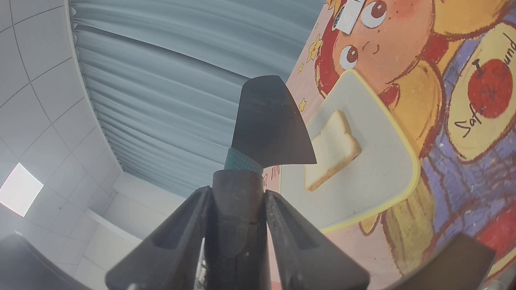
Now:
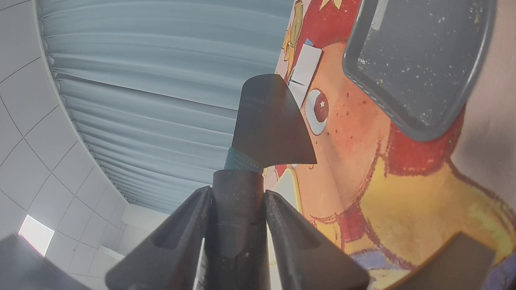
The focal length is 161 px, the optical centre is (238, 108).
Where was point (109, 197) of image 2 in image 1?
[105, 162]
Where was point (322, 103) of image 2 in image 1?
[379, 7]
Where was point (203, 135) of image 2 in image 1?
[215, 104]
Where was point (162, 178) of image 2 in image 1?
[163, 147]
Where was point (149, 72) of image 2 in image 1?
[175, 29]
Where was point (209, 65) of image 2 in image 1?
[236, 30]
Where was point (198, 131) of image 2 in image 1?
[211, 99]
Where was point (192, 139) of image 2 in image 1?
[203, 107]
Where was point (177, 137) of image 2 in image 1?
[188, 102]
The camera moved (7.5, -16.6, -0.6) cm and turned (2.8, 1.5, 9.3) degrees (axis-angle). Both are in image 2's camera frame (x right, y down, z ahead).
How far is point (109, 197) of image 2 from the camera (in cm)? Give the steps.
Match in image 1: (105, 162)
Lens distortion: too large to triangulate
Depth ≈ 222.4 cm
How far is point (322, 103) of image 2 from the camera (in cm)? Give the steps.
Match in image 1: (379, 7)
Lens distortion: too large to triangulate
Depth ≈ 18.2 cm
